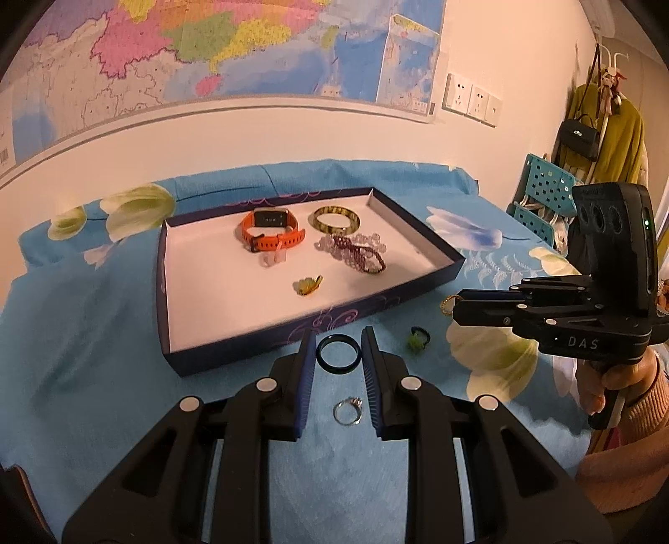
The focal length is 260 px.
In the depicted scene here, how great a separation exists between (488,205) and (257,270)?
0.519 m

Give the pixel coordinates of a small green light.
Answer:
(646, 223)

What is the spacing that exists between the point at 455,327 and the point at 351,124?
0.358 metres

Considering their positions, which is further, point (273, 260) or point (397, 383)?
point (273, 260)

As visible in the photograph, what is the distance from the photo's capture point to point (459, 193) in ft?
1.765

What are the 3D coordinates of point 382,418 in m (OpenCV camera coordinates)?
(0.014, 0.046, 0.069)

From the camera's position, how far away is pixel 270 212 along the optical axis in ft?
0.968

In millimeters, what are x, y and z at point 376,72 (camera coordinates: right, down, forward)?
(69, -336, 341)

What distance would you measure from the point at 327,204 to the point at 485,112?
52.8cm

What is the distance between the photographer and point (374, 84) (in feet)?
1.167

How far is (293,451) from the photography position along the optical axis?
0.129 metres

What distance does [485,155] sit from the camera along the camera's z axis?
604mm

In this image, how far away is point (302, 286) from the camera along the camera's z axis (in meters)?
0.231

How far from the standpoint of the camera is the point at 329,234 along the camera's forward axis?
311mm

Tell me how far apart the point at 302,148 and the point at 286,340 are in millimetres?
318

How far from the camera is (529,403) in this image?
16.0 cm

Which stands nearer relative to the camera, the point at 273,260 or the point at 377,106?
the point at 273,260

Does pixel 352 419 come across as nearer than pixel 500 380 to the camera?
Yes

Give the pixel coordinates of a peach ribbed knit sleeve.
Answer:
(646, 412)
